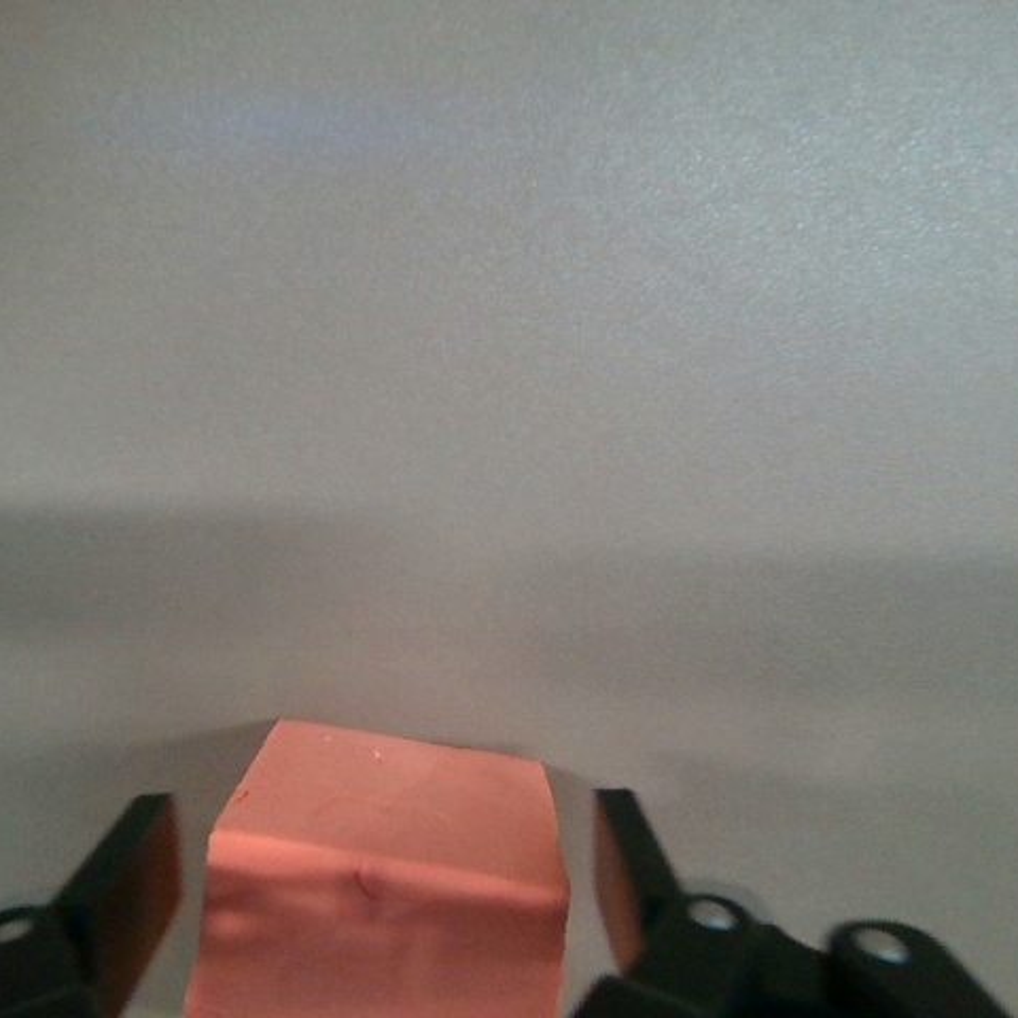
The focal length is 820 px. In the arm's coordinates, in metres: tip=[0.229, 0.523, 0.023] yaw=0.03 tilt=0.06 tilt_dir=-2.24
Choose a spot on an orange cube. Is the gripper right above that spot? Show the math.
Orange cube: pixel (391, 851)
Spot straight below the gripper: (388, 811)
Gap right in the image ≈ 0.003 m
Gap up in the image ≈ 0.007 m (measured in the arm's xy plane; from this camera angle, the point appears below the landing spot)
Image right, in the arm's axes = (cos(yaw), sin(yaw)) = (cos(0.03), sin(0.03)) = (1.000, 0.030)
Image up, in the arm's axes = (-sin(yaw), cos(yaw)) = (-0.030, 1.000)
Move = gap right × image right + gap up × image up = 0.003 × (1.000, 0.030) + 0.007 × (-0.030, 1.000) = (0.003, 0.007) m
Target = tip + move = (0.229, 0.523) + (0.003, 0.007) = (0.232, 0.530) m
Length of the move = √(0.003² + 0.007²) = 0.008 m
Lined up (within 0.02 m)? 0.008 < 0.02, so yes
